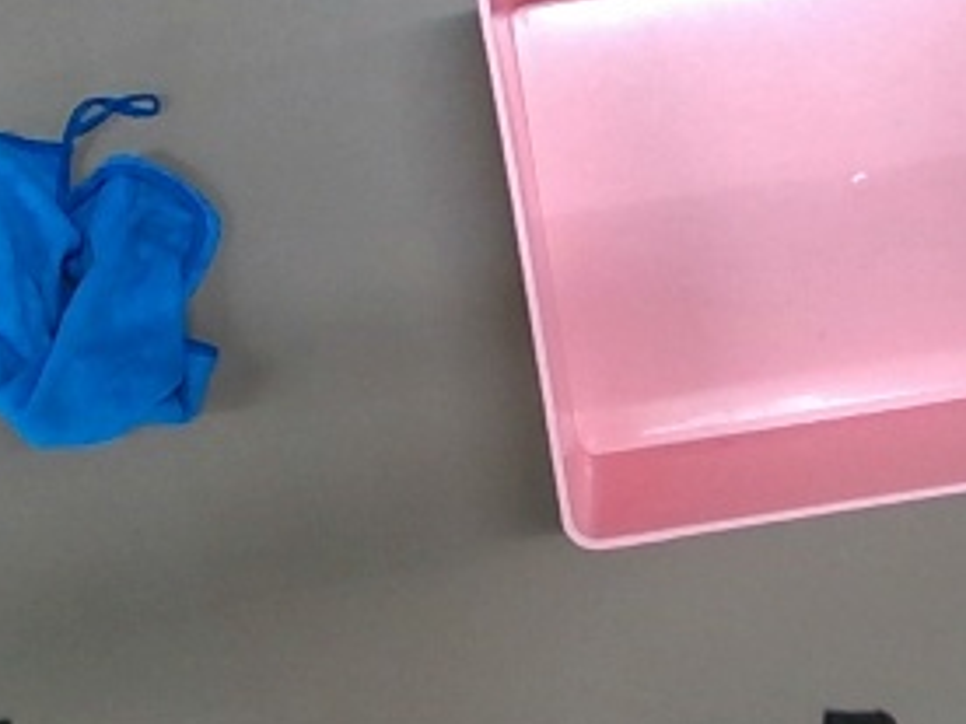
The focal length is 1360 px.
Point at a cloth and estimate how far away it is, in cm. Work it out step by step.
Location: (57, 330)
Edge pixels: (65, 446), (75, 111)
Span in the image = √((75 - 65)² + (446 - 111)²) = 335 px
Physical span ≈ 15.6 cm
Depth = focal length × physical span / span in the image = 1360 × 15.6 / 335 = 63.3 cm
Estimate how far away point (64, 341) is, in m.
0.61
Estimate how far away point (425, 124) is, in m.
0.63
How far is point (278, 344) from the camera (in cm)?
64.7
